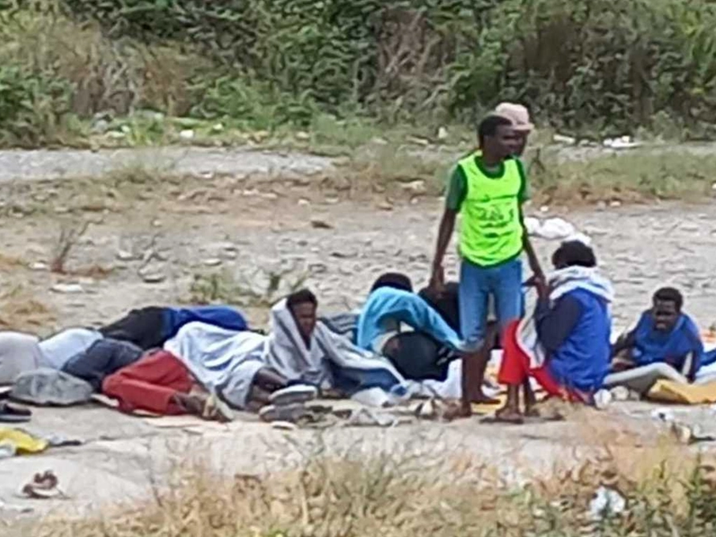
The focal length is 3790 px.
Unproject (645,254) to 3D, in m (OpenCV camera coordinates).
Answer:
(1.79, -0.09, 23.51)

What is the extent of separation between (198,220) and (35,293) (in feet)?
18.0

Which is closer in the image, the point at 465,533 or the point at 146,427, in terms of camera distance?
the point at 465,533

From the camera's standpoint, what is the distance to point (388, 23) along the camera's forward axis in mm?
37201

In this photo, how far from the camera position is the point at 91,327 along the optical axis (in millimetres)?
17997

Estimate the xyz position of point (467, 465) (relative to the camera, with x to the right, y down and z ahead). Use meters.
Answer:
(0.35, 0.62, 11.92)

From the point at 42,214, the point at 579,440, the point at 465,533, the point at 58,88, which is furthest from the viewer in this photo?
the point at 58,88

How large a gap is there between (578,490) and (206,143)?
2036 centimetres

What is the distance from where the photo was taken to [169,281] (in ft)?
68.4

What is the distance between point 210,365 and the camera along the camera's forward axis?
1559 centimetres

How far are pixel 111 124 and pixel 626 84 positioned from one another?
17.7ft

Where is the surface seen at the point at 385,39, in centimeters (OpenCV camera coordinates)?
(27, -224, 3703)

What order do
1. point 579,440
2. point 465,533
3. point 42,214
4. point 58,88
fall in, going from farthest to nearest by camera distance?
point 58,88 → point 42,214 → point 579,440 → point 465,533

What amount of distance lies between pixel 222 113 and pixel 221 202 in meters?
7.82

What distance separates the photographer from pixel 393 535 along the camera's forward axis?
960cm

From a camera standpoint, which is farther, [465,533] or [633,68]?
[633,68]

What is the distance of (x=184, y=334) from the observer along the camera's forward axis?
15.9m

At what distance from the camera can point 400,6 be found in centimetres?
3717

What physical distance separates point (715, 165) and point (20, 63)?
6.29m

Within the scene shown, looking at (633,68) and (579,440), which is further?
(633,68)

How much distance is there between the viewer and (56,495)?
1188 centimetres

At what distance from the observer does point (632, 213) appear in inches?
1045

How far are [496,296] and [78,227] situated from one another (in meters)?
8.90
